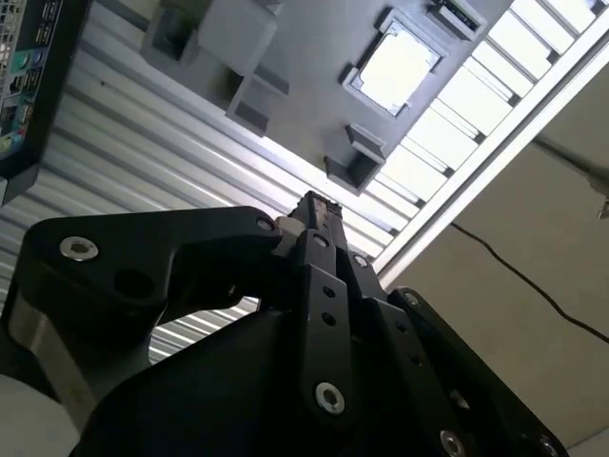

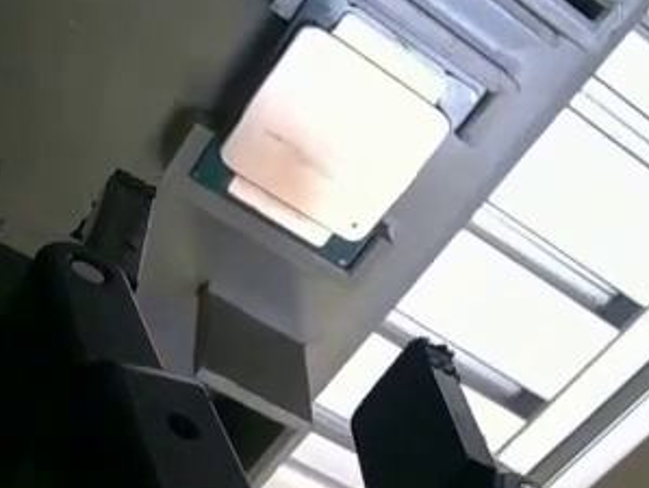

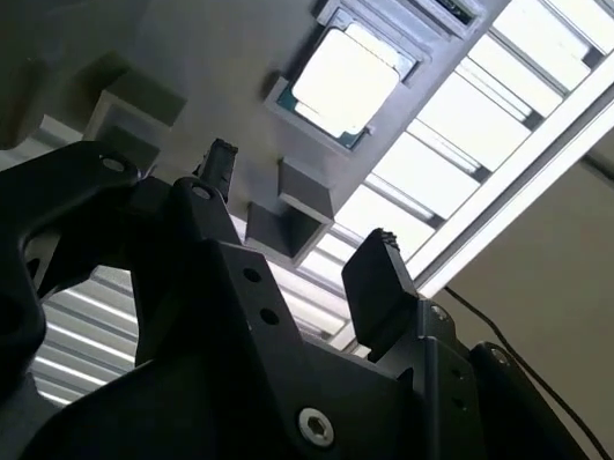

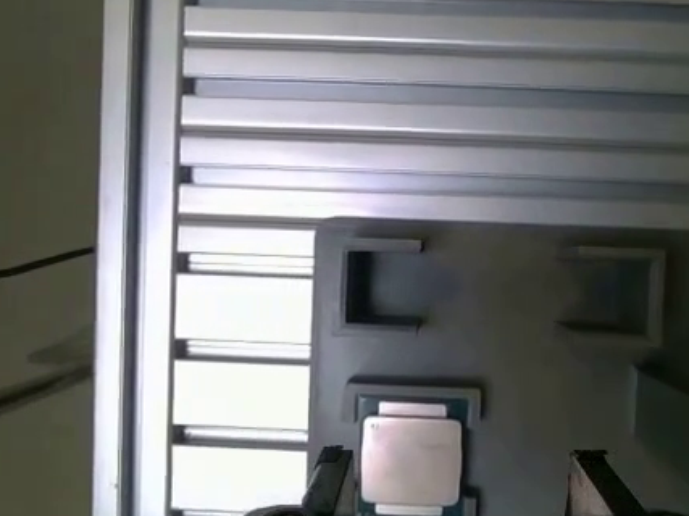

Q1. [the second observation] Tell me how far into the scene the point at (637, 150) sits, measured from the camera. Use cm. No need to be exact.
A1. 23

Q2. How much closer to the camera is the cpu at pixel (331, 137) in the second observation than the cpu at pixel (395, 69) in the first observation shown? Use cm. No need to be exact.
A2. 8

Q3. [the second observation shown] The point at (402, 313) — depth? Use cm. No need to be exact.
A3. 25

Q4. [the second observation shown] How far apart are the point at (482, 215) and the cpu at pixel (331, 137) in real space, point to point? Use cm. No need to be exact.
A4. 6

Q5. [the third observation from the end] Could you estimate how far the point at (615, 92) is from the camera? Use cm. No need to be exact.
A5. 23

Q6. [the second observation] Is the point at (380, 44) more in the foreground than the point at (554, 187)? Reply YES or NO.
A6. YES

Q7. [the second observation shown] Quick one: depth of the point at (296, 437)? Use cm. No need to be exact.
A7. 21

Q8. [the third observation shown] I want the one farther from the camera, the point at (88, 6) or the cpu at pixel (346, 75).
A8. cpu at pixel (346, 75)

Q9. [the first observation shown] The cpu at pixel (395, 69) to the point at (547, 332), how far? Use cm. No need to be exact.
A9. 177

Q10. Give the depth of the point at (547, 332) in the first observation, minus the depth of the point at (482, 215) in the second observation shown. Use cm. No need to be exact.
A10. 139

